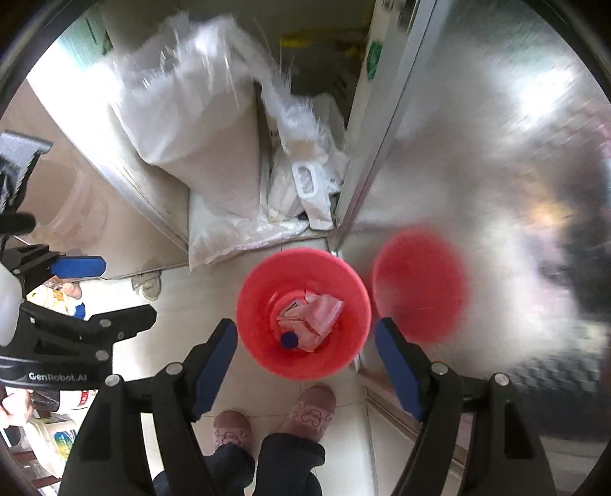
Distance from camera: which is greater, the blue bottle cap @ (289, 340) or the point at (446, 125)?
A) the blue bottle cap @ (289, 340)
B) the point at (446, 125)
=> A
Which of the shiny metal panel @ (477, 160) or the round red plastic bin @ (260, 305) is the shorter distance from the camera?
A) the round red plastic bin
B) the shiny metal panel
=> B
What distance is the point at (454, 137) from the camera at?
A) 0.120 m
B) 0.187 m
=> A
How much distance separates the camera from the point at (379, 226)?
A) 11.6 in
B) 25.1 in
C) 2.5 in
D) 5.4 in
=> A
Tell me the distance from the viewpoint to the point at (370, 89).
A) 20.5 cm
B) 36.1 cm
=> A
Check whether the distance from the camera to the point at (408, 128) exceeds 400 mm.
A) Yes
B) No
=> B
